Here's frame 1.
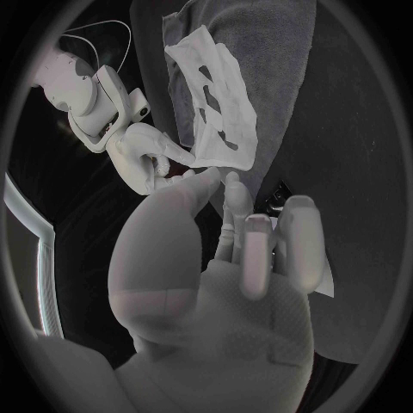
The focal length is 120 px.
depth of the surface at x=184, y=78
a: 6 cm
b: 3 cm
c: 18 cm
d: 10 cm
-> c
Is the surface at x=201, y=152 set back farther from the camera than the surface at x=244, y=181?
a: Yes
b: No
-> a
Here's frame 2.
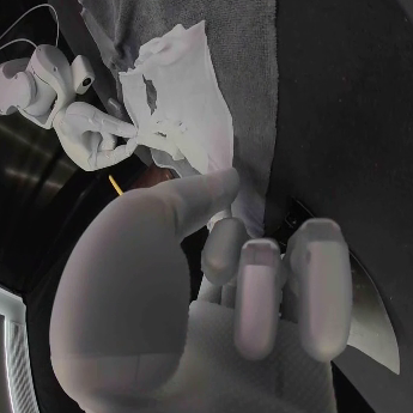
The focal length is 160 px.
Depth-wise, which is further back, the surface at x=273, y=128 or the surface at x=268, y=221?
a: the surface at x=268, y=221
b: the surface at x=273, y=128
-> a
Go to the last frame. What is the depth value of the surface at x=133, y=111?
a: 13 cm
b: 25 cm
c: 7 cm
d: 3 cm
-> b
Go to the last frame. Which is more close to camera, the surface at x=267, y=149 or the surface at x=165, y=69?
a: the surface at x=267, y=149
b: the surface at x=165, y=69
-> a
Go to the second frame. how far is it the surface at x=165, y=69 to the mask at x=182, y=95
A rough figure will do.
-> 3 cm
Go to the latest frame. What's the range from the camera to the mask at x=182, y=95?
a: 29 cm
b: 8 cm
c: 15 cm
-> c
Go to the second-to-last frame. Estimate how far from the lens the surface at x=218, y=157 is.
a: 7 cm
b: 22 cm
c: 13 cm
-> b
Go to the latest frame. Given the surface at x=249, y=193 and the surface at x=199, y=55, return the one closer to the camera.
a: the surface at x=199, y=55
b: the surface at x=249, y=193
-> a
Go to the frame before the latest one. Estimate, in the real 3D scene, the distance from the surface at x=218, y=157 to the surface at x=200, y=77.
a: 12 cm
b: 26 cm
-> a
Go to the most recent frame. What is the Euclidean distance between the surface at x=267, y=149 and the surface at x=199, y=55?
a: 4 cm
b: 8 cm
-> b
